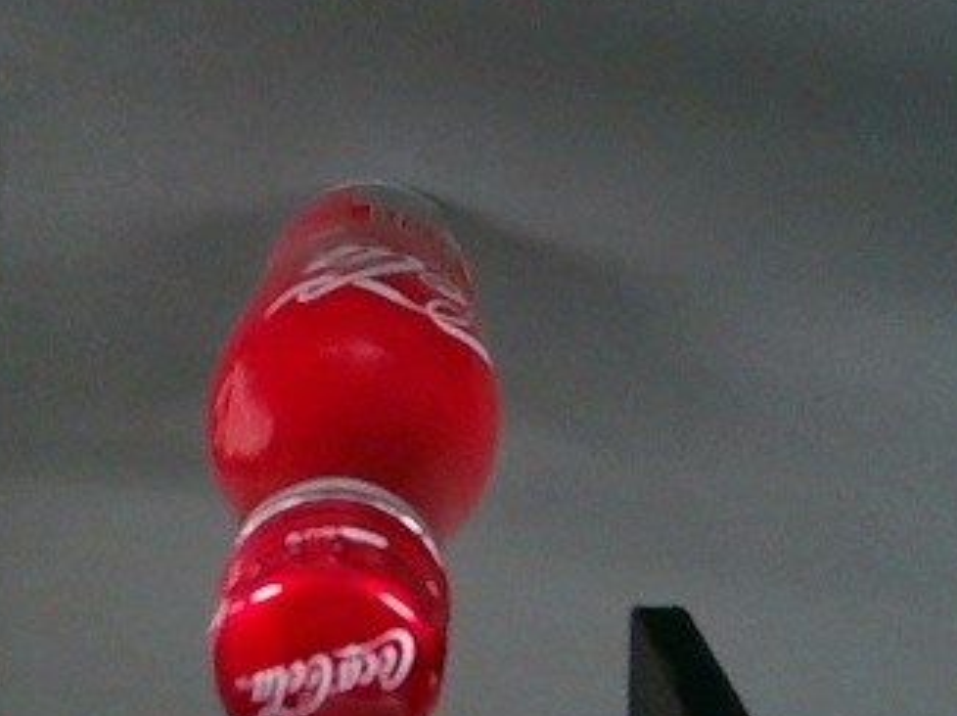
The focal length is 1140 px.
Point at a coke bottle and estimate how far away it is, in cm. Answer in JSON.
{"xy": [356, 385], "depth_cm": 16.8}
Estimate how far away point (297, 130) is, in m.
0.30
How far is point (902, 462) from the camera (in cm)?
31.4
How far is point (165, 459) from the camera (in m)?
0.32
